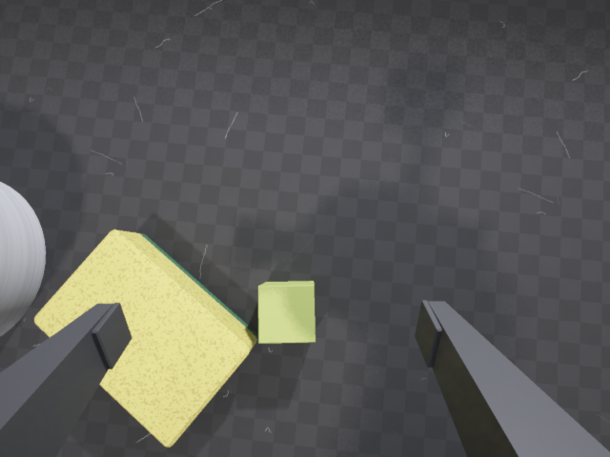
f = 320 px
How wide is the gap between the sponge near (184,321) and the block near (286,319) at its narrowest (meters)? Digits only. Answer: 0.006
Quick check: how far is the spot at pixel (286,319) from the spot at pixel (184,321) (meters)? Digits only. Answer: 0.058
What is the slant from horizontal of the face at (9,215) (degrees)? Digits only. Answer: 85
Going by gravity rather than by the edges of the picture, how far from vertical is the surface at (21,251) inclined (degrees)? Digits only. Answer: 5
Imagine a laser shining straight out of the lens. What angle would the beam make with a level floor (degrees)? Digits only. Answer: 84
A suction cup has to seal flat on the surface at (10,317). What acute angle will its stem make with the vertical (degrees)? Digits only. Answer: 84
